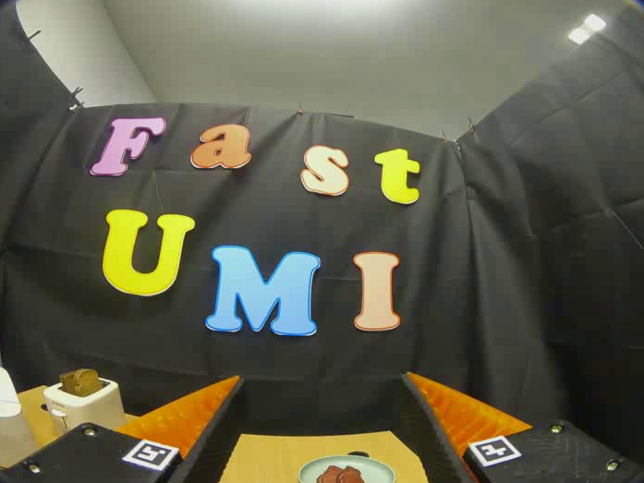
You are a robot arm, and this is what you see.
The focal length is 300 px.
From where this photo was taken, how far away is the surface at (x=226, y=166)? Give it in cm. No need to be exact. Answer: The surface at (x=226, y=166) sits about 112 cm away.
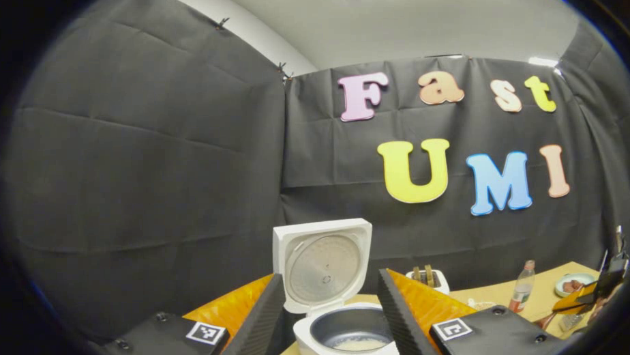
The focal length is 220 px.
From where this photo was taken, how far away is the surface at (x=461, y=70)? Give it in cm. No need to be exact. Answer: The surface at (x=461, y=70) sits about 97 cm away.
